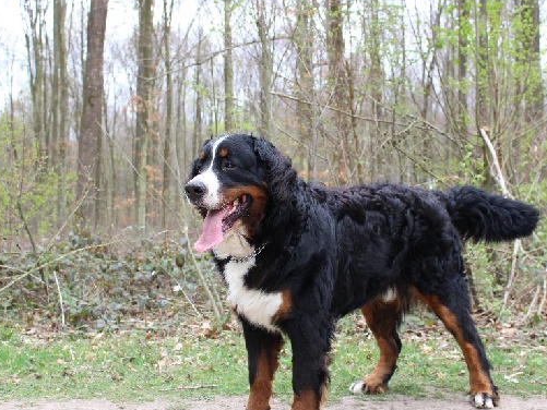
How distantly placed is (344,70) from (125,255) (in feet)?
14.6

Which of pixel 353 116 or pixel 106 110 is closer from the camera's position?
pixel 353 116

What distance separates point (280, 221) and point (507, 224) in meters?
2.34

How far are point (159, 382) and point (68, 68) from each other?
25.1 meters

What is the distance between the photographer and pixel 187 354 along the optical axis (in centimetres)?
736

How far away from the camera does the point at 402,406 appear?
5.17 m

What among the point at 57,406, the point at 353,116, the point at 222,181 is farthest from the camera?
the point at 353,116

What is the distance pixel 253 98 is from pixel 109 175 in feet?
70.6

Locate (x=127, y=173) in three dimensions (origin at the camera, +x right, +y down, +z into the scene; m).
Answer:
(-8.01, -1.70, 39.21)

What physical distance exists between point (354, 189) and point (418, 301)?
1.02m

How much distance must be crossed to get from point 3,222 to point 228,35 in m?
4.44

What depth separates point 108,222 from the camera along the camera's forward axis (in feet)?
41.8

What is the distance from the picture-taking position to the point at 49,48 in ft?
89.1

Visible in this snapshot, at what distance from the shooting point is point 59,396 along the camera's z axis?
563 cm

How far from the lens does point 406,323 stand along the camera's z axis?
8.43 m

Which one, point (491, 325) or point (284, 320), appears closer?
point (284, 320)

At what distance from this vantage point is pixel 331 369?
649 centimetres

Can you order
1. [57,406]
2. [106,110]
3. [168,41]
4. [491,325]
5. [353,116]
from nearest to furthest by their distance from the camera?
[57,406]
[491,325]
[353,116]
[168,41]
[106,110]

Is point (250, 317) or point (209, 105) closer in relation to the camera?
point (250, 317)

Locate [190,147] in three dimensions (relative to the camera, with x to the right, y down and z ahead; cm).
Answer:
(-378, -261, 3249)

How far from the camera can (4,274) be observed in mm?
10264

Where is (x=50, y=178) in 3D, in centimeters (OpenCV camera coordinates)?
(-397, -48, 1279)

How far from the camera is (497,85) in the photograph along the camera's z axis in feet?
30.5
